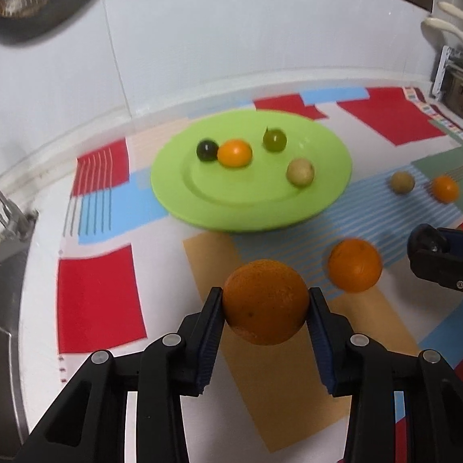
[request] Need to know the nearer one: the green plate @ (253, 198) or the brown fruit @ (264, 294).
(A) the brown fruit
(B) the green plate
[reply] A
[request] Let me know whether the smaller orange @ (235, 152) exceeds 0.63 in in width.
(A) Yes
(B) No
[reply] A
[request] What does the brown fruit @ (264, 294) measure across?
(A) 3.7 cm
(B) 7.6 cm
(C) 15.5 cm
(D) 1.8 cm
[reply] A
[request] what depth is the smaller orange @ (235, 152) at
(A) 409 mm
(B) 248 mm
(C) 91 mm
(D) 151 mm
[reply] B
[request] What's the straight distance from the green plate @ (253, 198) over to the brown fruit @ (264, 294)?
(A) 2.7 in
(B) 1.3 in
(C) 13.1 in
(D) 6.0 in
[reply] D
